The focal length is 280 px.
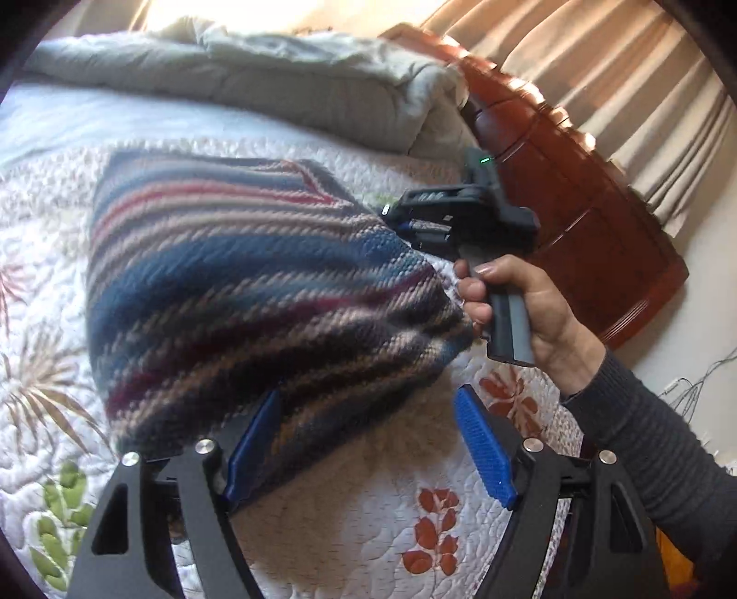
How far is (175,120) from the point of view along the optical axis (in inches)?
12.35

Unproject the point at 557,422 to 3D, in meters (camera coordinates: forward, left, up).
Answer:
(0.390, -0.334, -0.192)

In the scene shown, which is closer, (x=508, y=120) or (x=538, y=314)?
(x=538, y=314)

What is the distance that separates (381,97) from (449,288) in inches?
19.83

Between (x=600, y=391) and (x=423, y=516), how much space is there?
20.0 centimetres

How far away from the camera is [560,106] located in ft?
2.156

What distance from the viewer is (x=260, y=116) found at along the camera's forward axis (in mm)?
450

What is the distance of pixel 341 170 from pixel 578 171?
881 millimetres

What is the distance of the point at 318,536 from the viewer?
12.7cm

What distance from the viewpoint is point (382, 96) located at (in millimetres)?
531

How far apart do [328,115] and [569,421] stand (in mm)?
827

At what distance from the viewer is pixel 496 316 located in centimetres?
22.5

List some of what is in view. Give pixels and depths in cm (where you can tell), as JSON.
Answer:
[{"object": "quilt", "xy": [350, 530], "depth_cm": 13.8}, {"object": "sweater", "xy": [258, 295]}, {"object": "headboard", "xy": [576, 221], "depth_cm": 74.3}]

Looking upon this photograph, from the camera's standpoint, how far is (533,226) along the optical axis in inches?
8.31

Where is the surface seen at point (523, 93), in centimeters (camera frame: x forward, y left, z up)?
(74.3, -62.8, 88.6)

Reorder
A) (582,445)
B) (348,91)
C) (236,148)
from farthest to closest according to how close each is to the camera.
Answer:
1. (348,91)
2. (582,445)
3. (236,148)

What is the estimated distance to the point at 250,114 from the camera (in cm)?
43.9

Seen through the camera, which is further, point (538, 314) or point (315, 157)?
point (315, 157)
